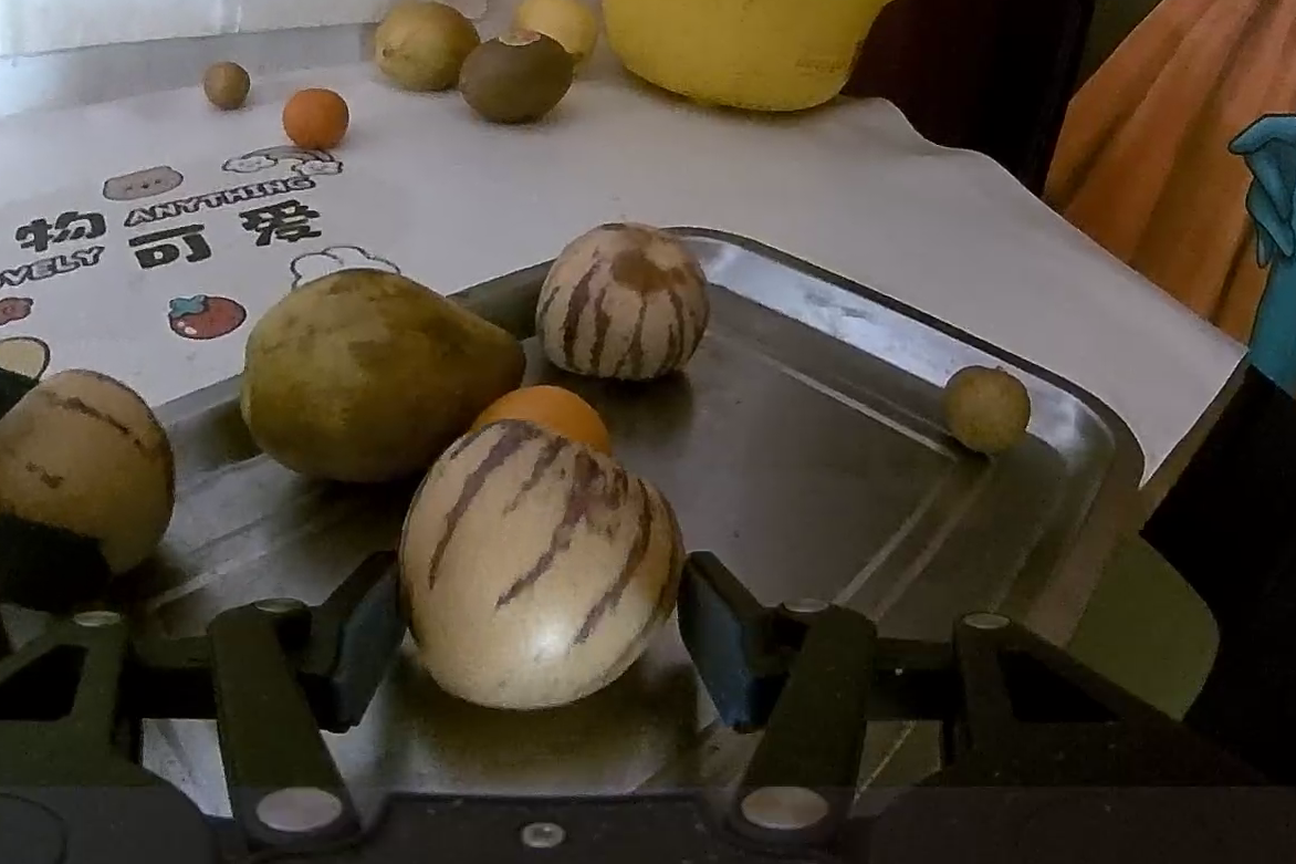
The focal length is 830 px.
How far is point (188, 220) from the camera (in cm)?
31.9
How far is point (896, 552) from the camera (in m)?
0.20
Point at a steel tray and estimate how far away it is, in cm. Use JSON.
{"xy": [801, 450], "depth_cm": 23.0}
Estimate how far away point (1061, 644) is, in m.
0.15
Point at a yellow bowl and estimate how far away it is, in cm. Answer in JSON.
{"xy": [697, 21], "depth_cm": 44.4}
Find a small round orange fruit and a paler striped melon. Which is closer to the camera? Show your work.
Small round orange fruit: at (315, 116), depth ~ 38.0 cm
Paler striped melon: at (536, 555), depth ~ 12.3 cm
Comparison: 12.3 < 38.0
Closer to the camera: paler striped melon
